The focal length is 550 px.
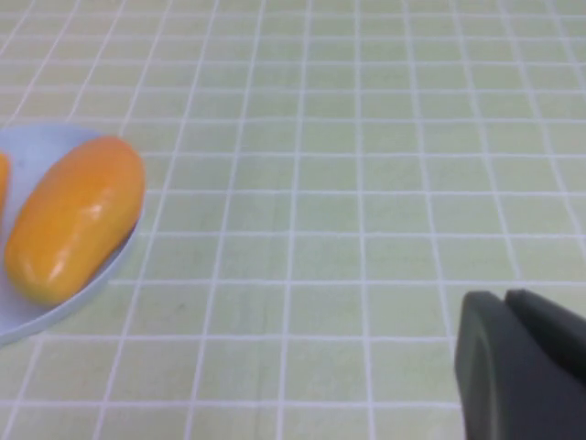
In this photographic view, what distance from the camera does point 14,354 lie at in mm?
340

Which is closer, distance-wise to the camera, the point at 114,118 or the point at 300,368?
the point at 300,368

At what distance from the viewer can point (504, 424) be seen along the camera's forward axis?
0.073 m

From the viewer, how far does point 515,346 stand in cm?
9.4

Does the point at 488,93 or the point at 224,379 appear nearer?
the point at 224,379

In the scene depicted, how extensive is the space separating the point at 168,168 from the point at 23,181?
108 mm

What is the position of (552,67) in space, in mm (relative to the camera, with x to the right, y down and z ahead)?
(248, -156, 532)

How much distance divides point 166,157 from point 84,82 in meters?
0.141

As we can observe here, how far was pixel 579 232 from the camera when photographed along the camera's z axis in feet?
1.306

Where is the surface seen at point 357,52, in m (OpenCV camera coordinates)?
(0.066, -0.178, 0.555)

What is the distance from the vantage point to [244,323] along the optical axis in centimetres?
35.2

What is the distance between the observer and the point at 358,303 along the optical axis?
361 mm

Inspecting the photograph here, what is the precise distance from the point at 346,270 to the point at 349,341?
55mm

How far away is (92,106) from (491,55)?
38.2 centimetres

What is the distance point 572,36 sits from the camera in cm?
56.7

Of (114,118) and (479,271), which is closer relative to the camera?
(479,271)

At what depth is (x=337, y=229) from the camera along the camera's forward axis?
1.325 ft
